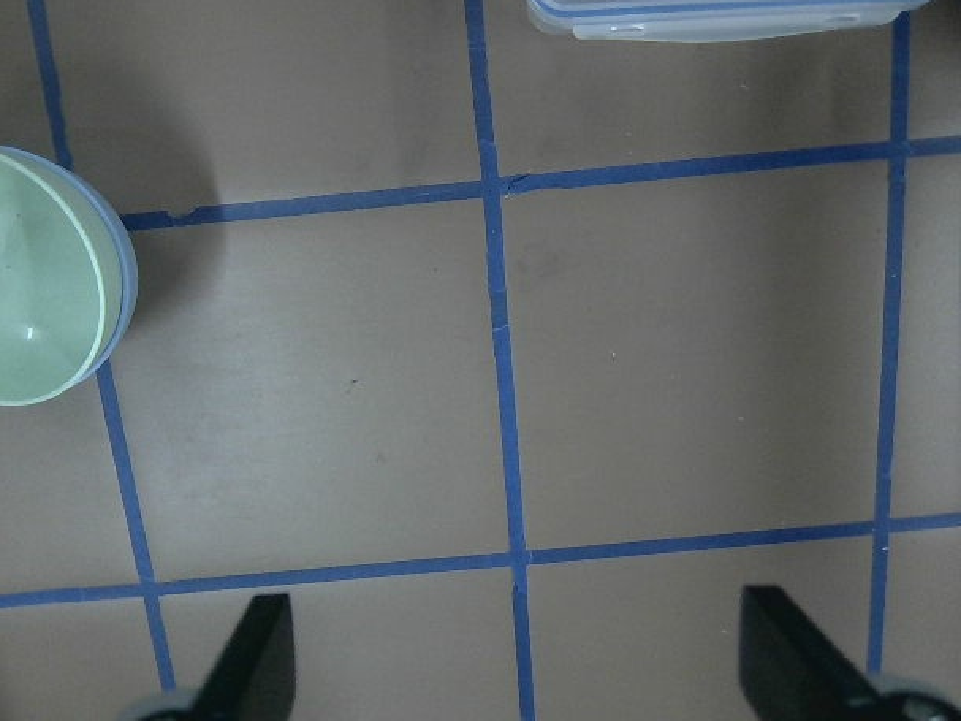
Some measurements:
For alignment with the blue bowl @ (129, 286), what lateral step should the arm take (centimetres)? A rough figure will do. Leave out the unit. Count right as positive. -19
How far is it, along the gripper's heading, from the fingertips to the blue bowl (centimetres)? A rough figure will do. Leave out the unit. 24
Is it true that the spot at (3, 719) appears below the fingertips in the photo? yes
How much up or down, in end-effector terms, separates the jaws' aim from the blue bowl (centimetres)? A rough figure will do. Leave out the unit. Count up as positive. +6
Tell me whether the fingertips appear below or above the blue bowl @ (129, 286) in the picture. below
